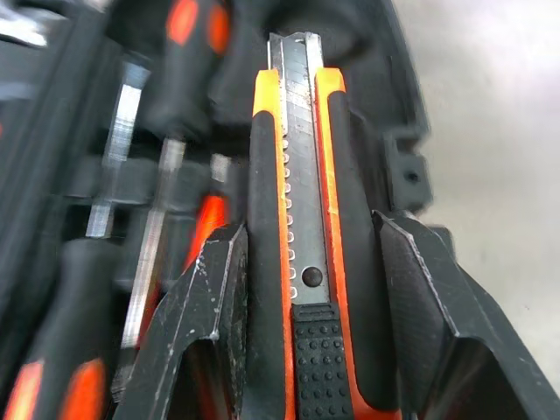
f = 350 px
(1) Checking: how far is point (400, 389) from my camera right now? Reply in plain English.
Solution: 7.5 centimeters or so.
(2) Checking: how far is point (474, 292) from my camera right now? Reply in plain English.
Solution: 6.0 centimeters or so.
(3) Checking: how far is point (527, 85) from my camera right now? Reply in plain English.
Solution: 16.2 centimeters or so.
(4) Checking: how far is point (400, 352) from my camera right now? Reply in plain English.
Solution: 7.4 centimeters or so.
